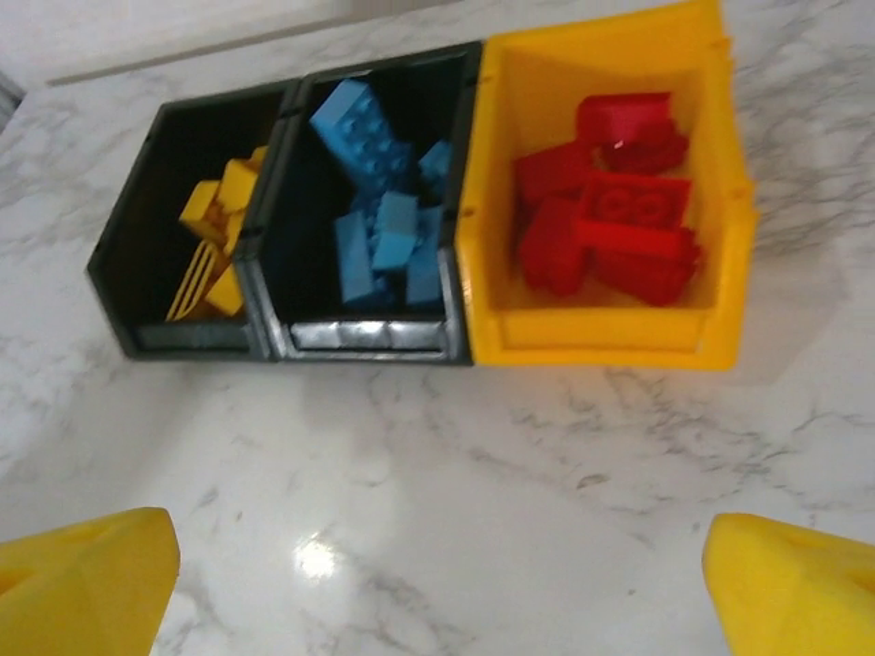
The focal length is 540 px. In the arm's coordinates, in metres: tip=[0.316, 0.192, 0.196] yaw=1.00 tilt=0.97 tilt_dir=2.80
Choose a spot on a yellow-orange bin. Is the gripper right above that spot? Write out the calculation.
Yellow-orange bin: at (539, 74)
Where the gripper would land: (567, 594)
Gap right in the image: about 0.022 m (measured in the arm's xy plane; from this camera angle, the point appears left of the landing spot)
Gap up in the image: about 0.264 m
Image right, in the arm's axes = (cos(yaw), sin(yaw)) = (cos(1.00), sin(1.00)) = (0.540, 0.841)
Image up, in the arm's axes = (-sin(yaw), cos(yaw)) = (-0.841, 0.540)
Move = gap right * image right + gap up * image up = 0.022 * (0.540, 0.841) + 0.264 * (-0.841, 0.540) = (-0.210, 0.161) m
Target = tip + move = (0.316, 0.192) + (-0.210, 0.161) = (0.106, 0.353) m
Length of the move = sqrt((-0.210)^2 + 0.161^2) = 0.265 m
Lined up (within 0.02 m)? 0.265 >= 0.02, so no
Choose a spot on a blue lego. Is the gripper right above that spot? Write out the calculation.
Blue lego: at (397, 217)
Where the gripper would land: (567, 594)
Gap right in the image: about -0.066 m
Gap up in the image: about 0.188 m
Image right, in the arm's axes = (cos(yaw), sin(yaw)) = (cos(1.00), sin(1.00)) = (0.540, 0.841)
Image up, in the arm's axes = (-sin(yaw), cos(yaw)) = (-0.841, 0.540)
Move = gap right * image right + gap up * image up = -0.066 * (0.540, 0.841) + 0.188 * (-0.841, 0.540) = (-0.194, 0.046) m
Target = tip + move = (0.316, 0.192) + (-0.194, 0.046) = (0.122, 0.238) m
Length of the move = sqrt((-0.194)^2 + 0.046^2) = 0.199 m
Lined up (within 0.02 m)? 0.199 >= 0.02, so no
